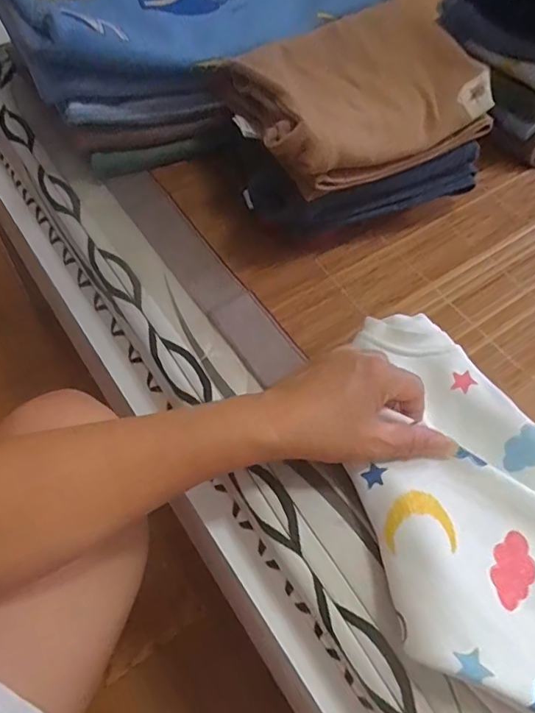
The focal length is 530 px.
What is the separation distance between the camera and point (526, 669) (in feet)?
1.01

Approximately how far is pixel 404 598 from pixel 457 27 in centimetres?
56.8

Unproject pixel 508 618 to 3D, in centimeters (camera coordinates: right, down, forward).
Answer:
(14.2, 15.7, 32.6)

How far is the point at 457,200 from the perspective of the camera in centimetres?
55.3

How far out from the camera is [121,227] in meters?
0.53

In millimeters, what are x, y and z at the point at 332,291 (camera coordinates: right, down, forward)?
(57, -59, 482)

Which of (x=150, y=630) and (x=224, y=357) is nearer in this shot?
(x=224, y=357)

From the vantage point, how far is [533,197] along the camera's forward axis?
57.3 centimetres

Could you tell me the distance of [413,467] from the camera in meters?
0.37

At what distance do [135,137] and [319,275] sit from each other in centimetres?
22.4

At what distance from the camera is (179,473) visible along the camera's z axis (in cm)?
32.4

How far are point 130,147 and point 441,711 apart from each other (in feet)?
1.69

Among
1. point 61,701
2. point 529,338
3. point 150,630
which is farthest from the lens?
point 150,630

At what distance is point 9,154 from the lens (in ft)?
1.85

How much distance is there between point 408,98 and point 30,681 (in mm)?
534

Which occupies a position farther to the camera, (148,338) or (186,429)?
(148,338)

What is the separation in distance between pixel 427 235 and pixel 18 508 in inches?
17.05

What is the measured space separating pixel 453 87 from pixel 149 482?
401 mm

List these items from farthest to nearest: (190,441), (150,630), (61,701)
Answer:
(150,630), (61,701), (190,441)

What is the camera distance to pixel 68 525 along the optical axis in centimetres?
29.6

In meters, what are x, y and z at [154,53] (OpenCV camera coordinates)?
(-0.101, -0.267, 0.463)

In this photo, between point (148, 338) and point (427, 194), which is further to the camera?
point (427, 194)

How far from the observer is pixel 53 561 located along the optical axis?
30.0 cm
